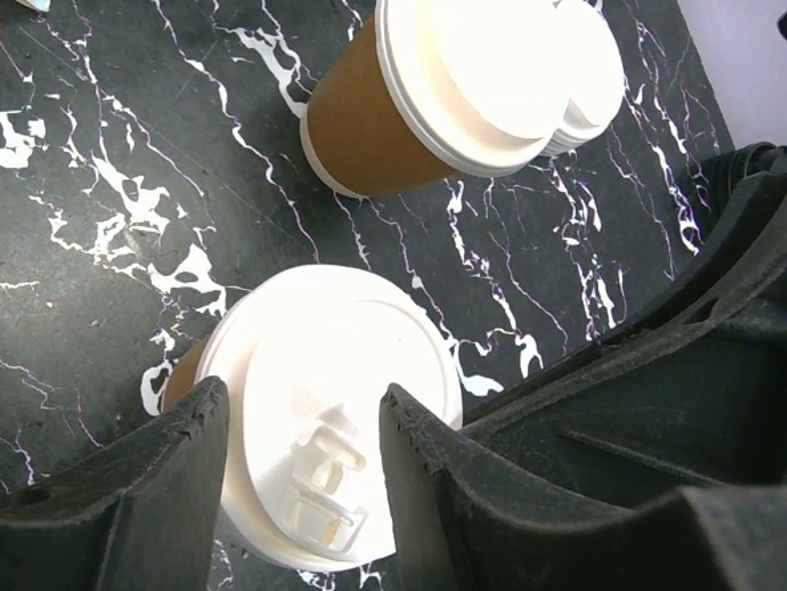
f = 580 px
Operator: Am I, at my fingertips, closer than 26 cm to the cup at (436, 105)?
Robot: yes
Operator: What lateral offset separates the white round plastic lid at (496, 33) from the gripper's fingertips?
Robot: right 6.8 cm
Operator: What is the forward (approach-axis) distance from the jaw tips to the white round plastic lid at (496, 33)?
Robot: about 12.8 cm
